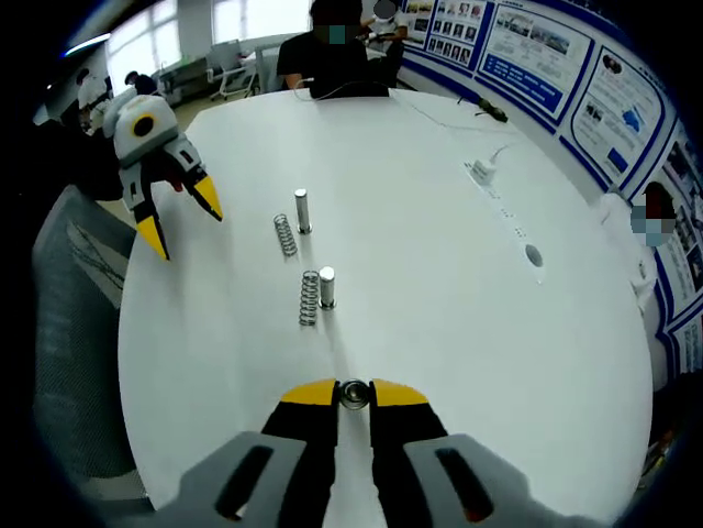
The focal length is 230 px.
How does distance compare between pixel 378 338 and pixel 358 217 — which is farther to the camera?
pixel 358 217

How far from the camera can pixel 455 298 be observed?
0.764 feet

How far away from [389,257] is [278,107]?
19.31 inches

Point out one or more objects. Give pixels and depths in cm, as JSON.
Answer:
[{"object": "small spring seen end-on", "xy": [354, 394], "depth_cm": 11.3}]

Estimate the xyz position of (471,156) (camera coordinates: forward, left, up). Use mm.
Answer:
(399, -244, 241)

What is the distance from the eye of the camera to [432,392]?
183 millimetres

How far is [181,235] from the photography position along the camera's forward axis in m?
0.238

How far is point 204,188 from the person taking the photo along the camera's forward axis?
17.9 centimetres

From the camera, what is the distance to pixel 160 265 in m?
0.214

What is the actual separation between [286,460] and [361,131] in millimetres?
474

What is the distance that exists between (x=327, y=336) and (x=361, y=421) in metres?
0.083

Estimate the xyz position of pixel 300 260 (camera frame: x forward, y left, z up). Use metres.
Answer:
(0.237, 0.058, 0.012)

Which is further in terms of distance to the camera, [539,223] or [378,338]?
[539,223]

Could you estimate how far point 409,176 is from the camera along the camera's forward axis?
32.8cm

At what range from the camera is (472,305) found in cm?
23.1

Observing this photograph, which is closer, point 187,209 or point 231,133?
point 187,209

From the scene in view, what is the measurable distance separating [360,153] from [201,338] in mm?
346

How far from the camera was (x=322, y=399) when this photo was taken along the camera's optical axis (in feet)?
0.262
